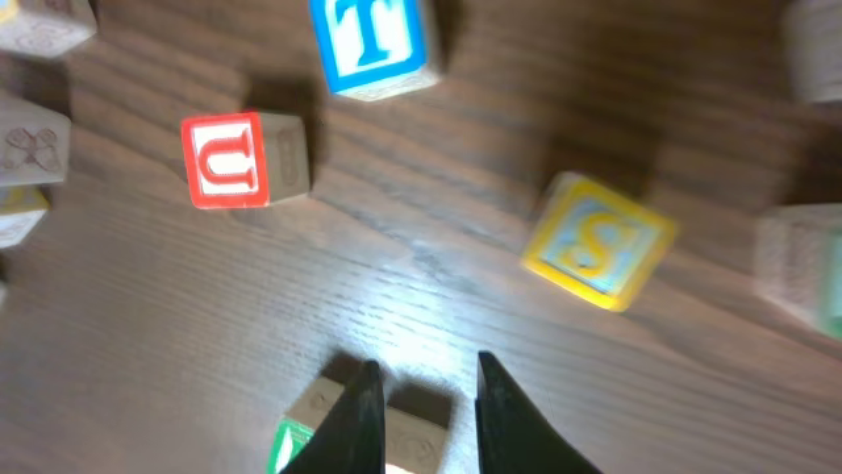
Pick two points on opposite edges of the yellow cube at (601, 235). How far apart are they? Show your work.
Real size ≈ 3.0 cm
Opposite edges: (572, 293), (621, 197)
Size in the image = √((621 − 572)² + (293 − 197)²) = 108 px
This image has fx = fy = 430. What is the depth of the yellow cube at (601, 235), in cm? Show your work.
Depth = focal length × real size / size in the image = 430 × 3.0 / 108 = 11.9 cm
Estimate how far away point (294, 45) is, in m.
0.158
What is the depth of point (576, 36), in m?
0.136
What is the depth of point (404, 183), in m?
0.159
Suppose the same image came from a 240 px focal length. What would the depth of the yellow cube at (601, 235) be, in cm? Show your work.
Depth = focal length × real size / size in the image = 240 × 3.0 / 108 = 6.7 cm
